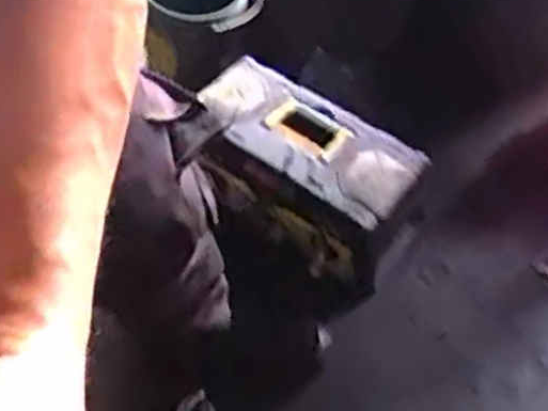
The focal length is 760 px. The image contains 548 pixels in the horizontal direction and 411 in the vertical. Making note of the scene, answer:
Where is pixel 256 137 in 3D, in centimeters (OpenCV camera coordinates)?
(-2.4, -10.1, 110.6)

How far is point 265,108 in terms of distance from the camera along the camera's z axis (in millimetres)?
1156

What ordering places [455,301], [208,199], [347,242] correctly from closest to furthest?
[208,199] → [347,242] → [455,301]

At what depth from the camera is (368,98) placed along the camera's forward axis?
143.0 cm

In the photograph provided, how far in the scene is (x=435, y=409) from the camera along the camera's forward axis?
42.00 inches

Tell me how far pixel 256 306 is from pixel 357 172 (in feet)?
0.780

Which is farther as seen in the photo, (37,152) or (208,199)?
(208,199)

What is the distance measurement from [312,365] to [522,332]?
1.028 feet

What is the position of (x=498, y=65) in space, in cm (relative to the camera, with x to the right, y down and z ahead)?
(40.7, -25.3, 134.4)

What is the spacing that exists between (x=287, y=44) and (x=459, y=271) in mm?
598

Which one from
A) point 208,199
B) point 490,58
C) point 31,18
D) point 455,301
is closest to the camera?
point 31,18

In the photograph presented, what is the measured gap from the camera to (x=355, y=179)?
106.1 cm

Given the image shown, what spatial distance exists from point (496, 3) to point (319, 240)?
1.924 feet

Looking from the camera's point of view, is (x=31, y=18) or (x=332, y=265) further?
(x=332, y=265)

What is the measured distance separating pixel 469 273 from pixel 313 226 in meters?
0.278

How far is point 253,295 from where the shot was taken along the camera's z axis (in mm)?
1100

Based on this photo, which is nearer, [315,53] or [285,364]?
[285,364]

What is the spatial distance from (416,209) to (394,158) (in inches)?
8.09

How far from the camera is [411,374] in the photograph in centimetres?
109.3

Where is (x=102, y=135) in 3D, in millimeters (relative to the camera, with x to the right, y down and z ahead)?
(-79, -33, 353)

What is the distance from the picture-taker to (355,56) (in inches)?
56.11

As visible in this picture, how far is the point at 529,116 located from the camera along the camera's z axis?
4.328 feet

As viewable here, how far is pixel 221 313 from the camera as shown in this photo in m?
1.055
